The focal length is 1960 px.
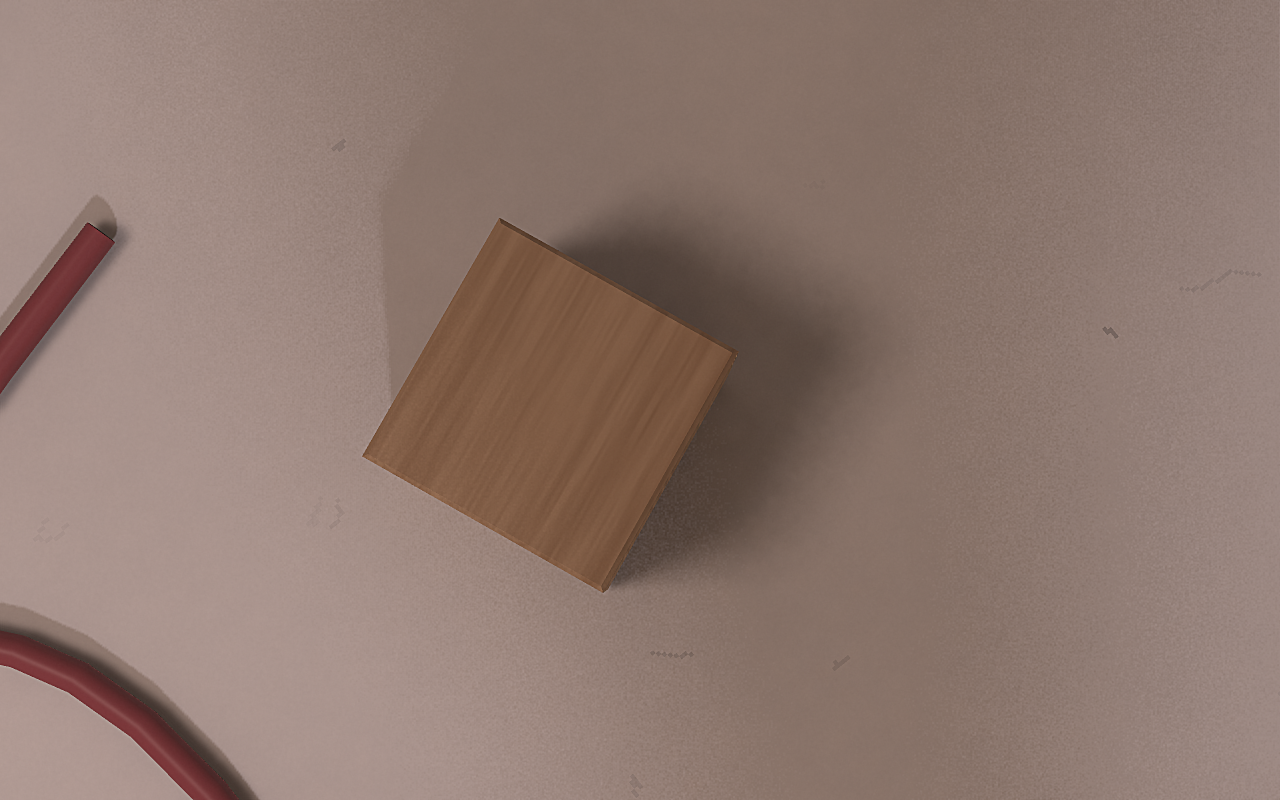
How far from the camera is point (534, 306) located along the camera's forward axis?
0.871 ft

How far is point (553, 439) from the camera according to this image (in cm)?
26.4

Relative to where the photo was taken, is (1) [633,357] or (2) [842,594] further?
(2) [842,594]

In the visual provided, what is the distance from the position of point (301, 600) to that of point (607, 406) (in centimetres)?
6.6

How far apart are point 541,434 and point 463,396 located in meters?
0.012

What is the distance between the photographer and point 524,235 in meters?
0.266

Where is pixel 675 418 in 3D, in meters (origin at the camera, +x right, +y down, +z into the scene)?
(0.005, 0.002, 0.264)

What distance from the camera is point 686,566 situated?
0.300 m

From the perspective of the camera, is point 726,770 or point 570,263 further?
point 726,770

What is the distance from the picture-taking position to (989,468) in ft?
0.988

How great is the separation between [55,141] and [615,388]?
10.4cm

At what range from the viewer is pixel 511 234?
26.6 centimetres

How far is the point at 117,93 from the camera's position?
12.05 inches

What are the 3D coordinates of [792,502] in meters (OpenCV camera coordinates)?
(0.023, 0.016, 0.301)

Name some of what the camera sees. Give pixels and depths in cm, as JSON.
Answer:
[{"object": "cube", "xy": [551, 405], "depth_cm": 26.4}]

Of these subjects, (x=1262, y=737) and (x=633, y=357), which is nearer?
(x=633, y=357)

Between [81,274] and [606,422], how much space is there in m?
0.091

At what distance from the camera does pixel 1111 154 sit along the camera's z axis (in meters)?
0.305
